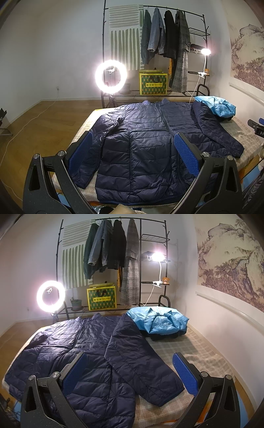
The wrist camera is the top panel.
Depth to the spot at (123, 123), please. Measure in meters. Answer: 0.579
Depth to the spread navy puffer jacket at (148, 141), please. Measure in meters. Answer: 0.393
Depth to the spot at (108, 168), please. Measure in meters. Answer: 0.296
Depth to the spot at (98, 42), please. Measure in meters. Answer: 1.400
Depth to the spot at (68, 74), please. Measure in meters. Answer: 1.612
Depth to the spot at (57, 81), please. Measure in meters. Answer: 1.662
